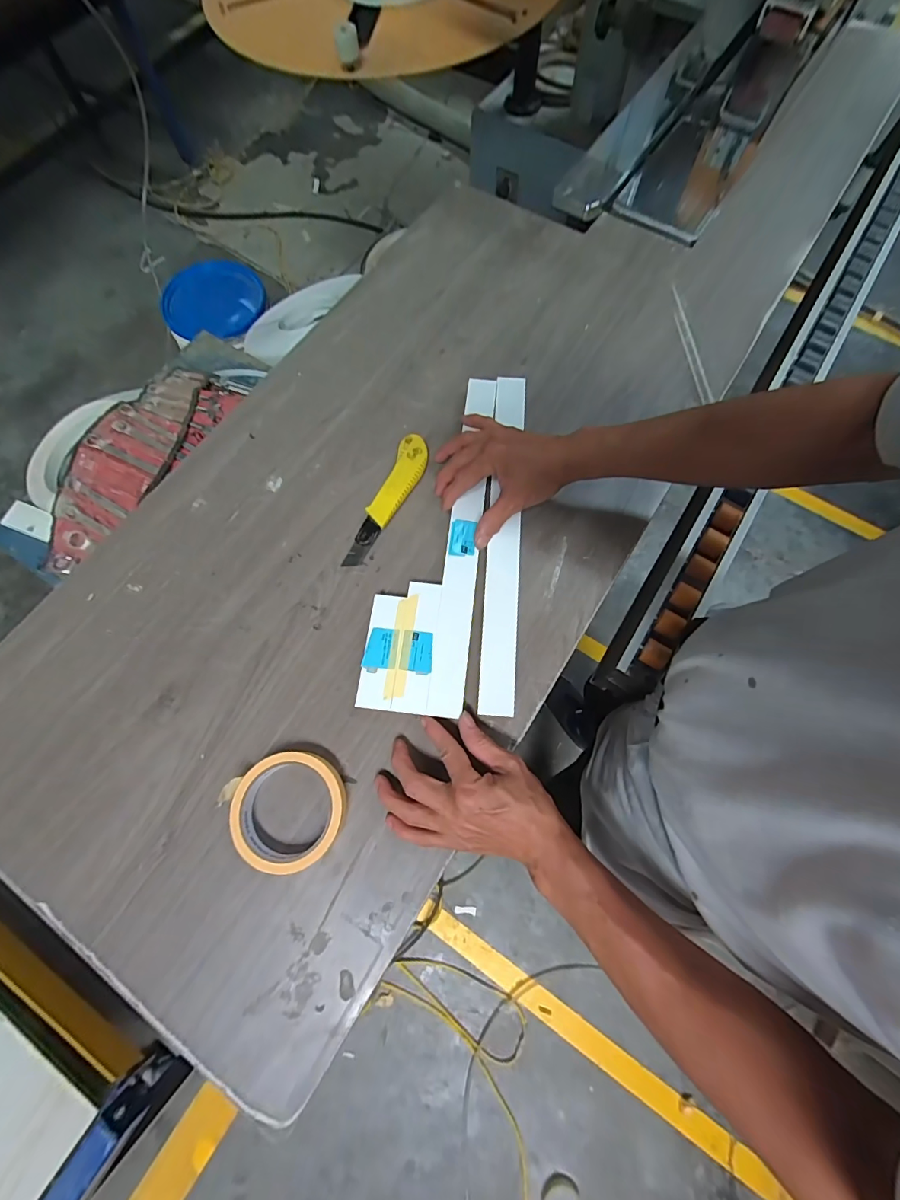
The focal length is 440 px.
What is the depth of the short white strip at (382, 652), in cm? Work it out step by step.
Edges: (396, 597), (378, 709)
Actual span across the line of sight ≈ 11.5 cm
Span in the image = √((396 − 378)² + (709 − 597)²) = 113 px
Depth = focal length × actual span / span in the image = 440 × 11.5 / 113 = 44.8 cm
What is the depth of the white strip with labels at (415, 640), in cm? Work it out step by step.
Edges: (421, 583), (403, 713)
Actual span across the line of sight ≈ 13.3 cm
Span in the image = √((421 − 403)² + (713 − 583)²) = 131 px
Depth = focal length × actual span / span in the image = 440 × 13.3 / 131 = 44.7 cm
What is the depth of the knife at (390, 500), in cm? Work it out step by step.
Edges: (419, 435), (351, 567)
Actual span across the line of sight ≈ 16.7 cm
Span in the image = √((419 − 351)² + (567 − 435)²) = 148 px
Depth = focal length × actual span / span in the image = 440 × 16.7 / 148 = 49.6 cm
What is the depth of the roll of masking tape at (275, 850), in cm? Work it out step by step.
Edges: (289, 749), (288, 875)
Actual span across the line of sight ≈ 11.4 cm
Span in the image = √((289 − 288)² + (875 − 749)²) = 126 px
Depth = focal length × actual span / span in the image = 440 × 11.4 / 126 = 39.8 cm
